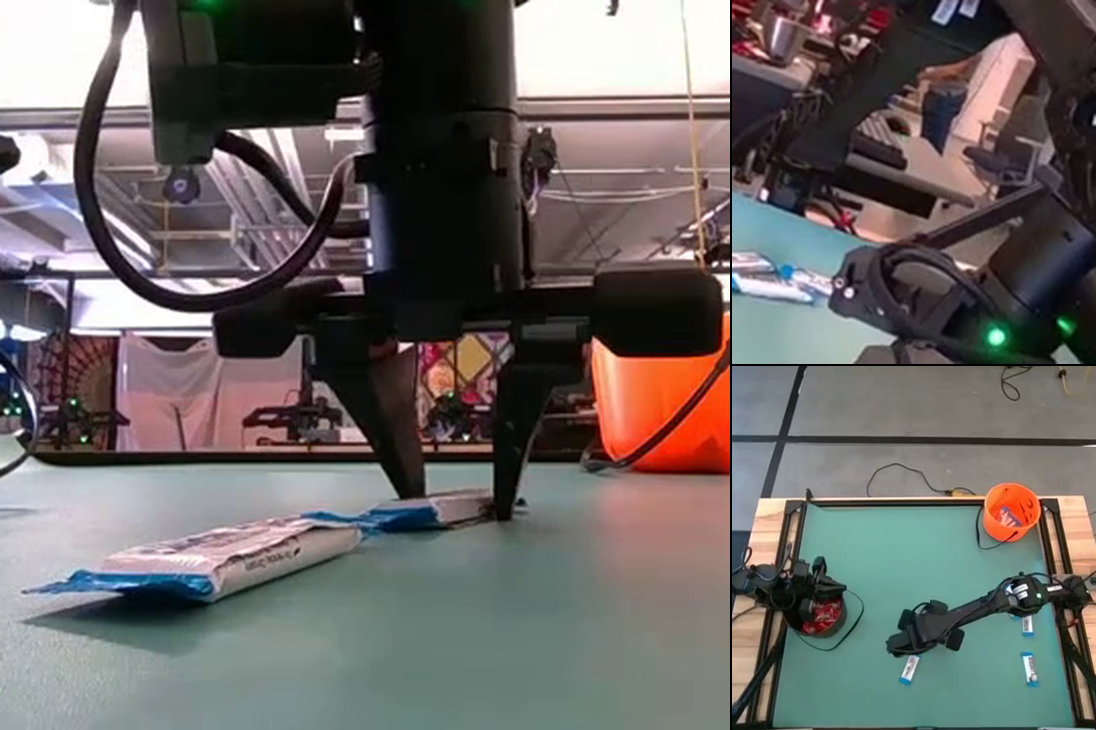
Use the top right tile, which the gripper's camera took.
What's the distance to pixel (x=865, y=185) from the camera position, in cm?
Roughly 111.7 cm.
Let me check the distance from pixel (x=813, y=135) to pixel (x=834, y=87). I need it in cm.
Roughly 6.4 cm.
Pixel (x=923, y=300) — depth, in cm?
Roughly 35.3 cm.
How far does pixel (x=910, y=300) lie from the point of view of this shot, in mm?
Roughly 353 mm.
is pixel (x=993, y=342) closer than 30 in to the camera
Yep.
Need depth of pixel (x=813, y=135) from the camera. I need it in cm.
Roughly 69.8 cm.
